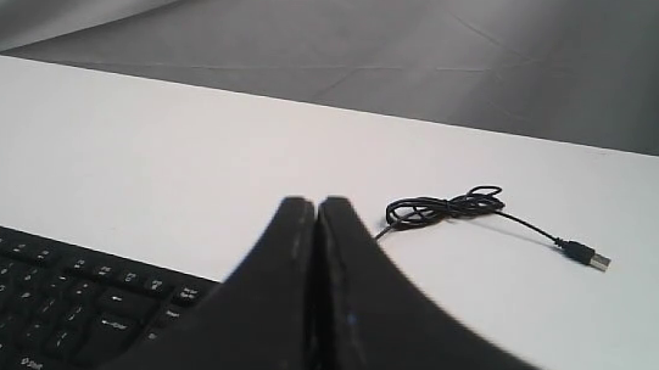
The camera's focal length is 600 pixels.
[request] Moving forward 150mm along where it's aimed, does the hand stay short of the keyboard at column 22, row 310? Yes or no?
[reply] yes
[request] How far must the end effector travel sideways and vertically to aim directly at the keyboard, in mm? Number only. Count right and down as positive.
[reply] -171, 171
